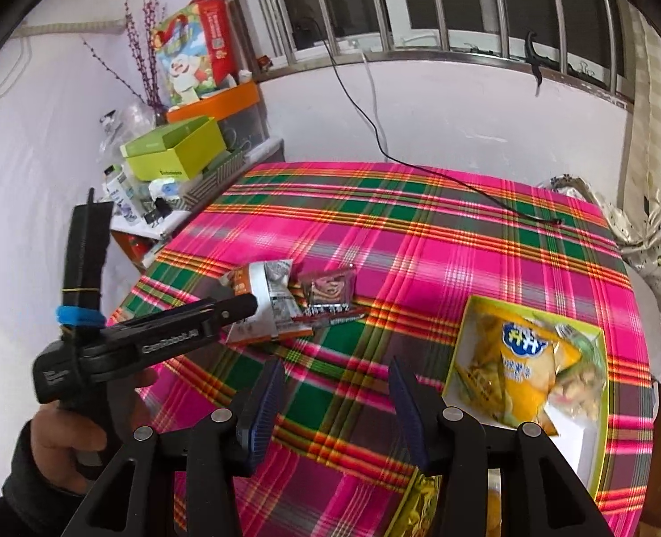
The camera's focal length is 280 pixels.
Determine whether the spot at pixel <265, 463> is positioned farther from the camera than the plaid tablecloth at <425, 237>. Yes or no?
No
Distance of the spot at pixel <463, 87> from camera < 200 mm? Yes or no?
No
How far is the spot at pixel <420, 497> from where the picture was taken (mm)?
About 123 mm
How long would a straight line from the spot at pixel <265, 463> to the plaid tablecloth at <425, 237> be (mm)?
About 309 mm
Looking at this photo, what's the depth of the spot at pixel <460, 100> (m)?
About 0.501 m
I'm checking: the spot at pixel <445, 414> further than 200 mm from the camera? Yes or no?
No
